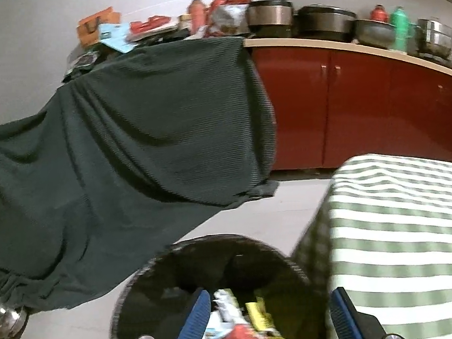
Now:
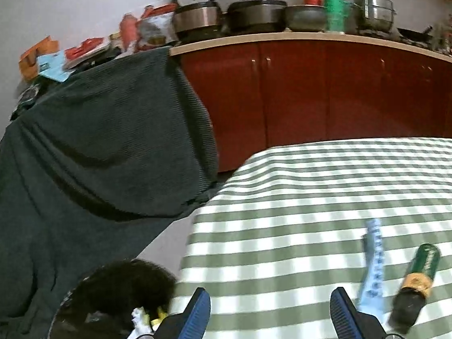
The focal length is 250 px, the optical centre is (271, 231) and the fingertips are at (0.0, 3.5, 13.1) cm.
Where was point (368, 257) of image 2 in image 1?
out of view
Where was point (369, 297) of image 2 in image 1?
out of view
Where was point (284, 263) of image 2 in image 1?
[424, 254]
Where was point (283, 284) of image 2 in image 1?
[427, 271]
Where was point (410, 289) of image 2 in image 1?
out of view
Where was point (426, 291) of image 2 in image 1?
out of view
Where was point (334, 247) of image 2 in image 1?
out of view
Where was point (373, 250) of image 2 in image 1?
out of view
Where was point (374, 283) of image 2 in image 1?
out of view
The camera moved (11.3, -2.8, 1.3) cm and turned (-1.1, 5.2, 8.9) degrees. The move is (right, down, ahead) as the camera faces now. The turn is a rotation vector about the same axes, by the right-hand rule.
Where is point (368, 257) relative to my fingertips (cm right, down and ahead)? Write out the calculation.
Match in image 1: out of view, so can't triangulate
Depth: about 19.0 cm
Right of the camera: about 7.8 cm
Down from the camera: about 2.1 cm
Offset = (right, down, depth) - fingertips = (7.8, 2.1, 19.0) - (0.0, 3.5, 13.1) = (7.8, -1.4, 5.9) cm
Between the fingers? no
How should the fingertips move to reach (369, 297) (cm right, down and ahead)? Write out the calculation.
Match in image 1: out of view, so can't triangulate
Depth: about 16.0 cm
Right of the camera: about 6.8 cm
Down from the camera: about 4.6 cm
Offset = (right, down, depth) - fingertips = (6.8, 4.6, 16.0) - (0.0, 3.5, 13.1) = (6.8, 1.1, 2.9) cm
Between the fingers? no
